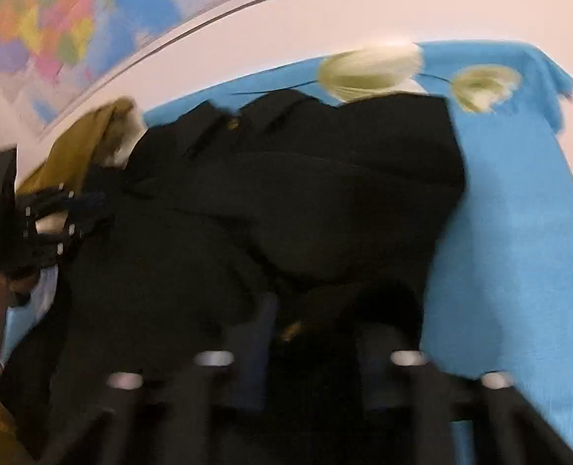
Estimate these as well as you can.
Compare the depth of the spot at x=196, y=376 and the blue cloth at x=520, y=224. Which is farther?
blue cloth at x=520, y=224
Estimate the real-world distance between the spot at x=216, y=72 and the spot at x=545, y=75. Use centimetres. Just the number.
41.8
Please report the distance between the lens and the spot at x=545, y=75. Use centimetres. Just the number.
20.0
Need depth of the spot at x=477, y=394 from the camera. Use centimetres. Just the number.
6.3
